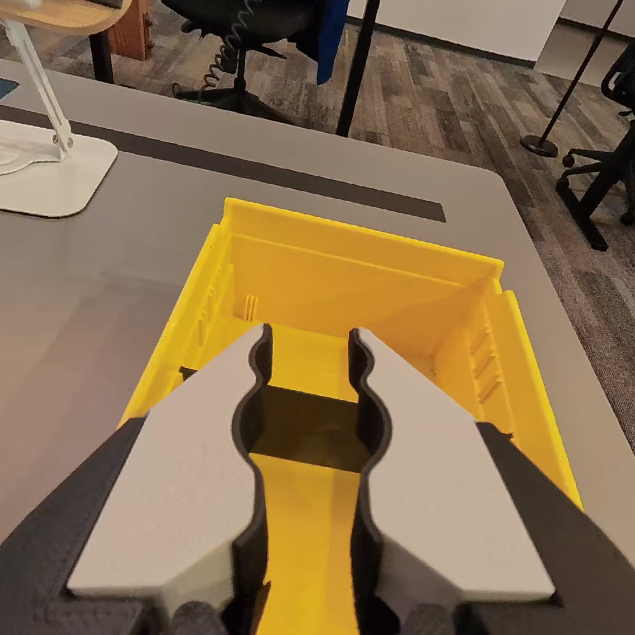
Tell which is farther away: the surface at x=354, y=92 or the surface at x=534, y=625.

the surface at x=354, y=92

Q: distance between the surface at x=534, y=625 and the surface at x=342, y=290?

0.324 meters

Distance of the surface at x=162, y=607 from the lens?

0.058 meters

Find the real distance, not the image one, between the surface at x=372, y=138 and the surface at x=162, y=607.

2.763 meters

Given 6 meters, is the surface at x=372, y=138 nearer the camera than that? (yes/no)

yes

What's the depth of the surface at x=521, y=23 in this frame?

4.223 meters

